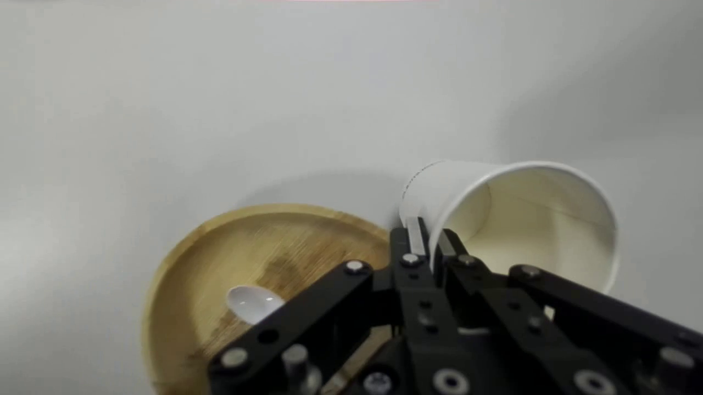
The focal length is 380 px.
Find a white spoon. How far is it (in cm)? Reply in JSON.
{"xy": [249, 303], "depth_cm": 28.9}
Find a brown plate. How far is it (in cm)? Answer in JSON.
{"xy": [219, 233], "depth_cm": 27.9}
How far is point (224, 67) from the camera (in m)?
0.254
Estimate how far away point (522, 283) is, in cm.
11.7
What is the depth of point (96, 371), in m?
0.339
